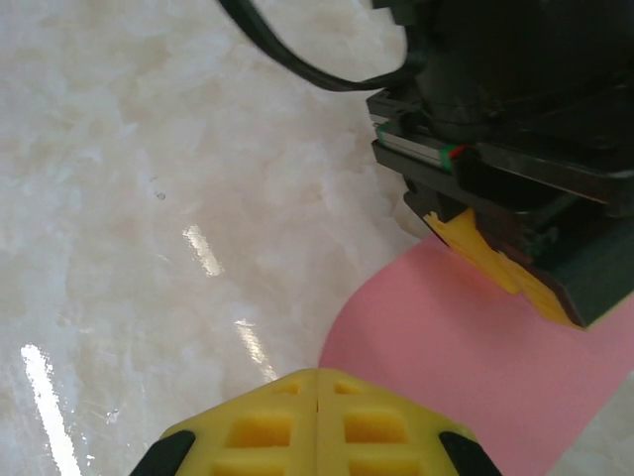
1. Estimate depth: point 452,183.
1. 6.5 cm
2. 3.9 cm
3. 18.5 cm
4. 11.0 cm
4
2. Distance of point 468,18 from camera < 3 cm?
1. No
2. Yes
1
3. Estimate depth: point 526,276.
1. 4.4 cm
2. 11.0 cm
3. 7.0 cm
2
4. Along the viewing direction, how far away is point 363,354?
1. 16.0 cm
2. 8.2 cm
1
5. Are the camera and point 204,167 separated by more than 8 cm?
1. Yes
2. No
1
